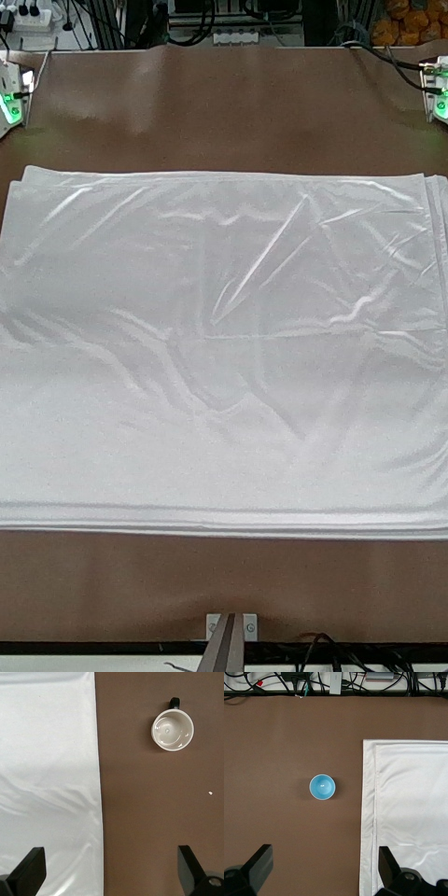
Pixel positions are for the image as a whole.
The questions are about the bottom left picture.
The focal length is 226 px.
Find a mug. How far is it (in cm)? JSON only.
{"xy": [172, 730], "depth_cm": 59.1}
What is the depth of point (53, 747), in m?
0.604
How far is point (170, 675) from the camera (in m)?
0.580
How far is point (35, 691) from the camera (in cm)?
58.4
